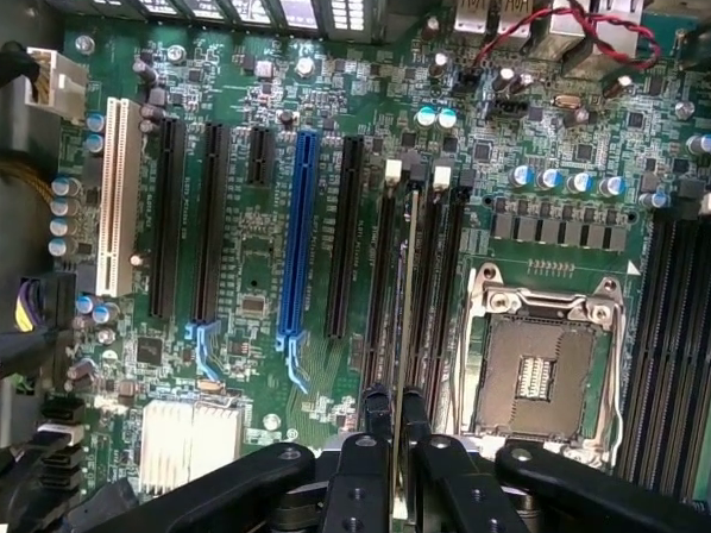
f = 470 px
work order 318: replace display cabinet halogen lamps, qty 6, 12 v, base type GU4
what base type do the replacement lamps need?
GU4 base
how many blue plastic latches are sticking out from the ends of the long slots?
there are two blue latches.
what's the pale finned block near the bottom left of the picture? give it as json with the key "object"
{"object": "heatsink"}
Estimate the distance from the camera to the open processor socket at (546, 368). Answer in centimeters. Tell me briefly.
Estimated at 21.7 cm.
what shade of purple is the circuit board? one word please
green
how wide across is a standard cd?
a standard cd is 12 cm across.
